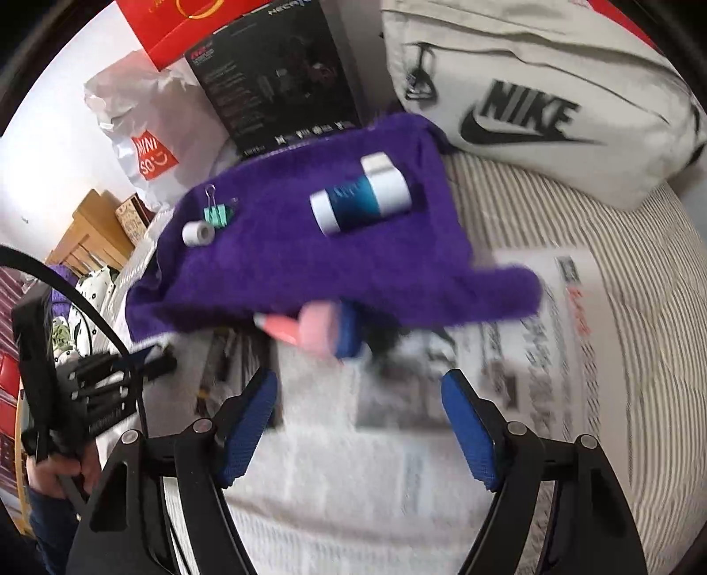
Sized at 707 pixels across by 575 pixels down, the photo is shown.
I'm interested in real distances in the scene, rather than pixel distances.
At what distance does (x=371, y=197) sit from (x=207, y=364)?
18.4 centimetres

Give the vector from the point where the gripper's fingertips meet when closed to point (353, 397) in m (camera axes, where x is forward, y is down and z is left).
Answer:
(0.029, 0.022, 0.005)

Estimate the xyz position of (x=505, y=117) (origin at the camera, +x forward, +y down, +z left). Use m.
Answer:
(0.178, -0.165, -0.132)

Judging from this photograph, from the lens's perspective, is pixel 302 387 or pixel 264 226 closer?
pixel 302 387

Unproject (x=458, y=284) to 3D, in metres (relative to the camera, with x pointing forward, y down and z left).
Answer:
(0.137, -0.009, -0.053)

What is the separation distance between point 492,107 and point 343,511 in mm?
325

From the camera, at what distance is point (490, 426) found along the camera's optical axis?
72mm

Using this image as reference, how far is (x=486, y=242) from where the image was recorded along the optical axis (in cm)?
18.8

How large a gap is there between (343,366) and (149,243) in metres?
0.433

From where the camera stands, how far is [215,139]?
33.9cm

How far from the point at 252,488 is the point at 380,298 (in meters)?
0.149

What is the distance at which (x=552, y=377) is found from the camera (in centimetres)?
12.6

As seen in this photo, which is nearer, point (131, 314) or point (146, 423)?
point (146, 423)

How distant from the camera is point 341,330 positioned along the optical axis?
14.9 centimetres

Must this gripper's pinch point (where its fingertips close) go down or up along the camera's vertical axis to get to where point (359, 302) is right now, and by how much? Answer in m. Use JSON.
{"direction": "up", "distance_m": 0.036}

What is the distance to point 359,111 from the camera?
1.042 ft

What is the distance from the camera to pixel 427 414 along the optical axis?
0.464 ft

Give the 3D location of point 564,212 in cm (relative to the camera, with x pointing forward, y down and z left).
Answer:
(18.3, -7.9, -18.5)

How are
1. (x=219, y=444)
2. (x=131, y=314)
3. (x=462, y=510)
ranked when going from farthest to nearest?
(x=131, y=314)
(x=462, y=510)
(x=219, y=444)

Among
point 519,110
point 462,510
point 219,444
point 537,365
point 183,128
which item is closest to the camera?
point 219,444

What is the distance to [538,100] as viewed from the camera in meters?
0.145

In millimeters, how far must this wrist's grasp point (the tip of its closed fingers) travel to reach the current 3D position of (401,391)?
37

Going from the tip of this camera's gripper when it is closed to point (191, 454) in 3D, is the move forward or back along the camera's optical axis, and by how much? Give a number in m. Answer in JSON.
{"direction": "back", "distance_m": 0.072}

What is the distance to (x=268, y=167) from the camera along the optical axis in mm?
291

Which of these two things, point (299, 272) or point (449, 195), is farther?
point (299, 272)

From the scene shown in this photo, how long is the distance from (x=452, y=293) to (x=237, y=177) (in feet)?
1.002

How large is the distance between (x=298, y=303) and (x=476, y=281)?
10.6 centimetres
